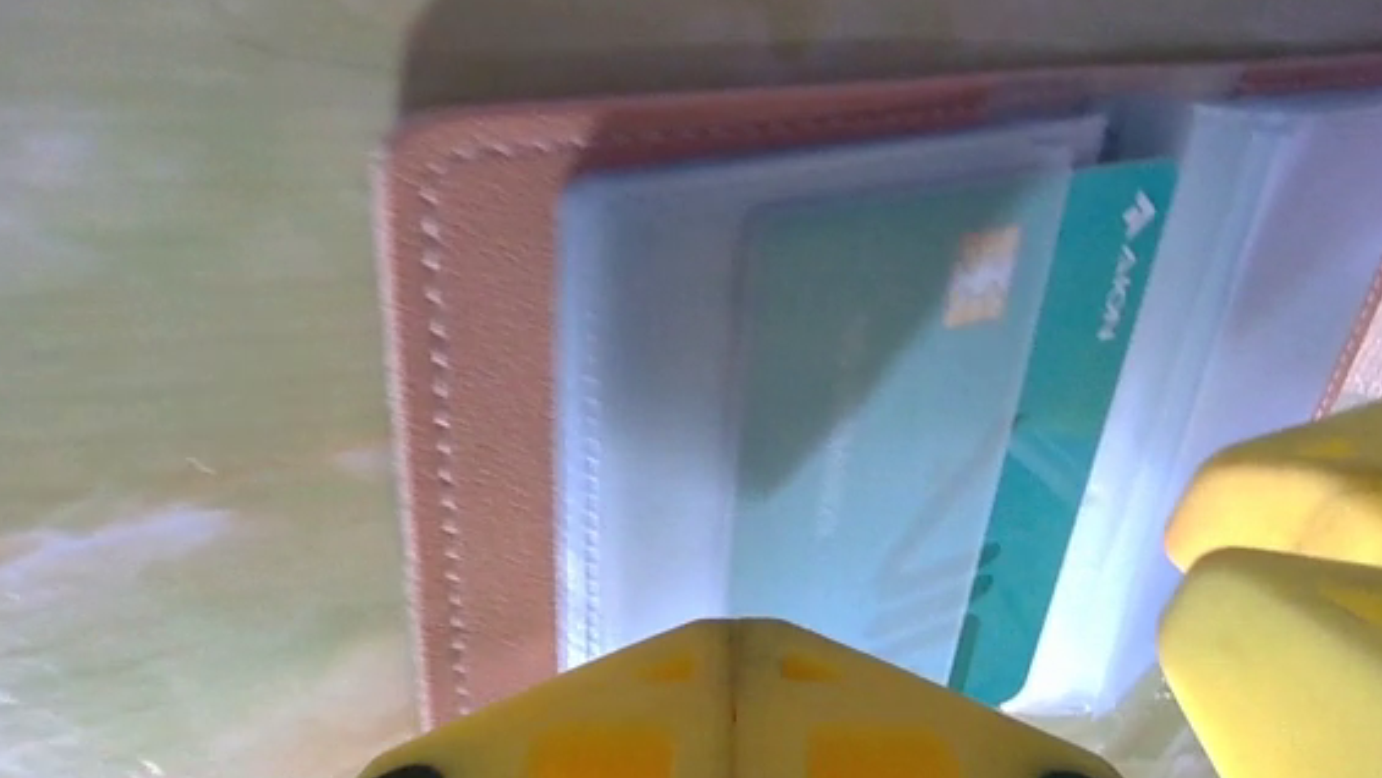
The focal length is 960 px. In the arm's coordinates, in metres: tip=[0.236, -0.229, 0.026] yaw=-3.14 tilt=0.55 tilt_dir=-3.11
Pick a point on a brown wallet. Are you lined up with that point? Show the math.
Brown wallet: pixel (470, 174)
Where the gripper would land: (706, 574)
Offset right in the picture ≈ -0.017 m
Offset up in the picture ≈ 0.045 m
Picture right, in the arm's axes = (cos(yaw), sin(yaw)) = (cos(-3.14), sin(-3.14)) = (-1.000, -0.002)
Picture up, in the arm's axes = (-sin(yaw), cos(yaw)) = (0.002, -1.000)
Move = offset right × picture right + offset up × picture up = -0.017 × (-1.000, -0.002) + 0.045 × (0.002, -1.000) = (0.017, -0.045) m
Goal = tip + move = (0.236, -0.229) + (0.017, -0.045) = (0.253, -0.274) m
Length of the move = √(0.017² + (-0.045)²) = 0.048 m
Lined up (within 0.02 m)? 0.048 ≥ 0.02, so no
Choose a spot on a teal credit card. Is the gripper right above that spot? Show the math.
Teal credit card: pixel (889, 309)
Where the gripper would land: (706, 574)
Offset right in the picture ≈ 0.020 m
Offset up in the picture ≈ 0.027 m
Picture right, in the arm's axes = (cos(yaw), sin(yaw)) = (cos(-3.14), sin(-3.14)) = (-1.000, -0.002)
Picture up, in the arm's axes = (-sin(yaw), cos(yaw)) = (0.002, -1.000)
Move = offset right × picture right + offset up × picture up = 0.020 × (-1.000, -0.002) + 0.027 × (0.002, -1.000) = (-0.020, -0.027) m
Goal = tip + move = (0.236, -0.229) + (-0.020, -0.027) = (0.216, -0.256) m
Length of the move = √((-0.020)² + (-0.027)²) = 0.034 m
Lined up (within 0.02 m)? 0.034 ≥ 0.02, so no
